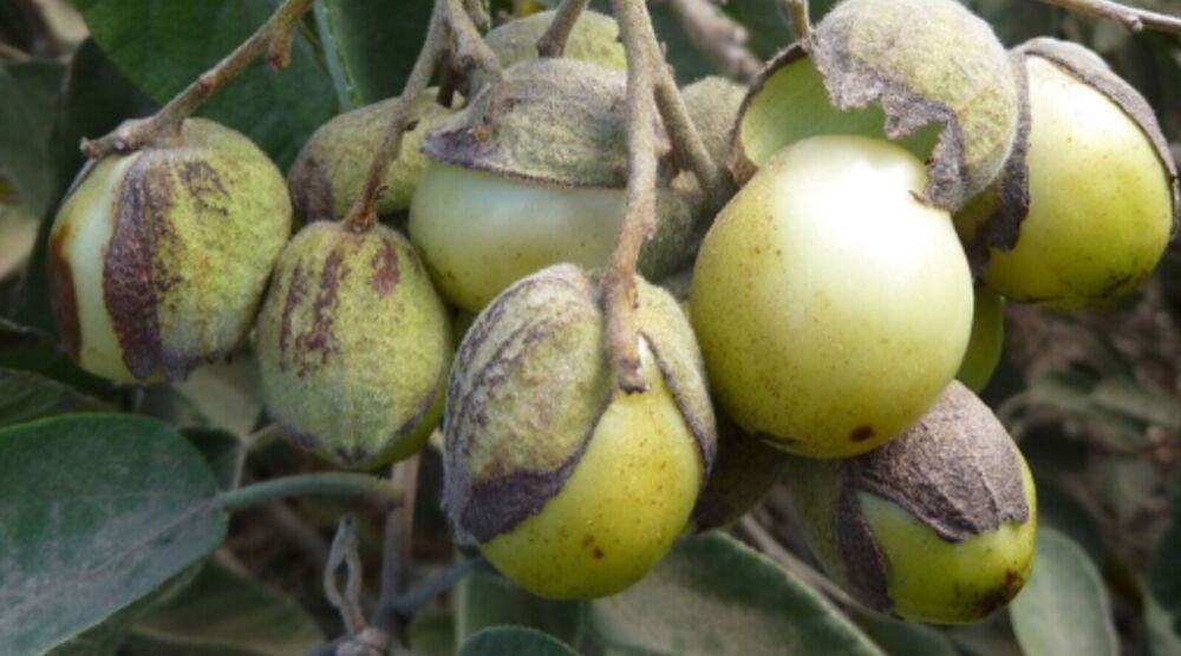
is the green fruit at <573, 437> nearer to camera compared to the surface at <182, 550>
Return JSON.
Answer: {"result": true}
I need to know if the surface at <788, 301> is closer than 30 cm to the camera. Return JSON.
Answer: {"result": true}
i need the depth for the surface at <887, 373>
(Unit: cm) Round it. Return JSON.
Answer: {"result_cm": 17}
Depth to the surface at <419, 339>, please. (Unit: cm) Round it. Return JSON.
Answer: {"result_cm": 19}
